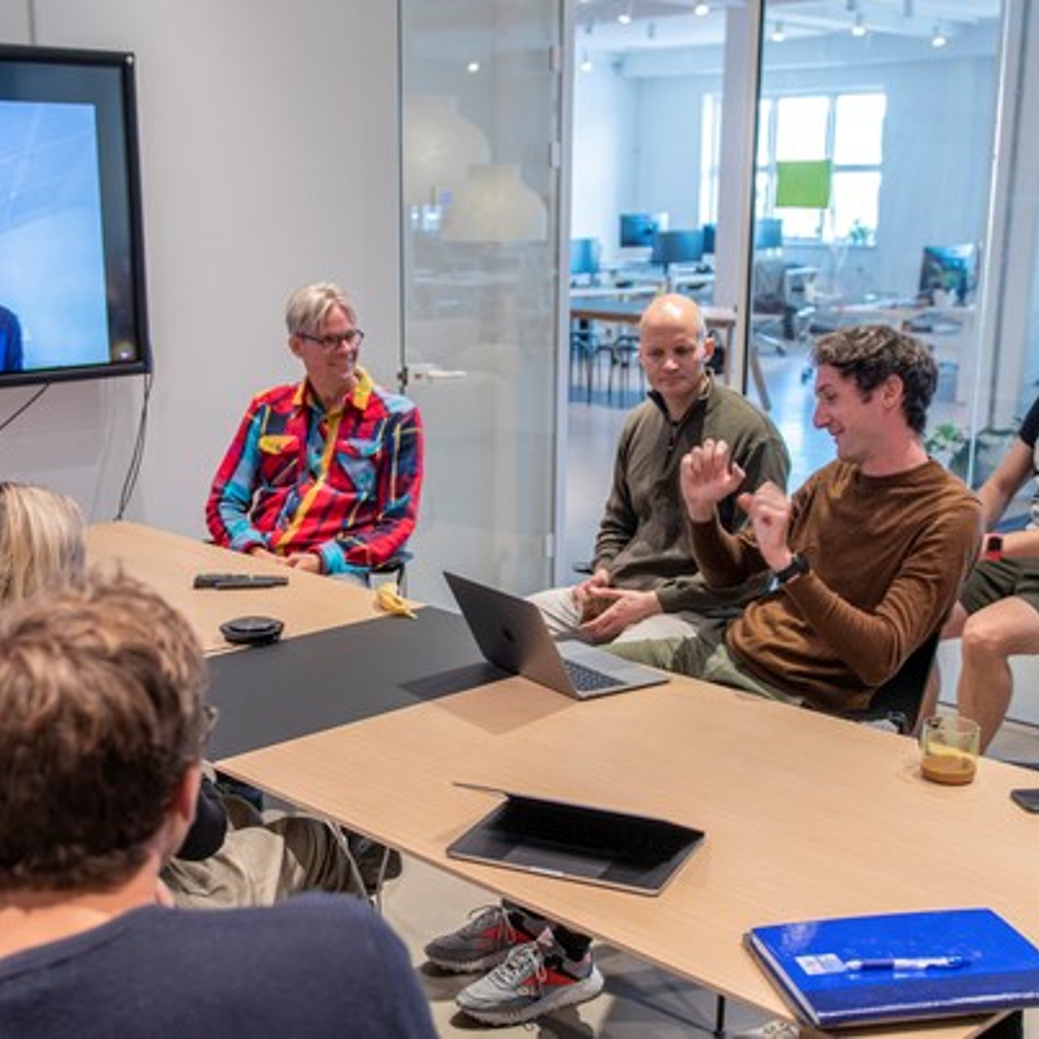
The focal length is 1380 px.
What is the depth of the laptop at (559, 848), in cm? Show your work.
Edge pixels: (474, 822), (685, 863)
Actual size ≈ 29.4 cm
Size in pixels = √((685 - 474)² + (863 - 822)²) = 215 px
Depth = focal length × actual size / size in pixels = 1380 × 29.4 / 215 = 188.7 cm
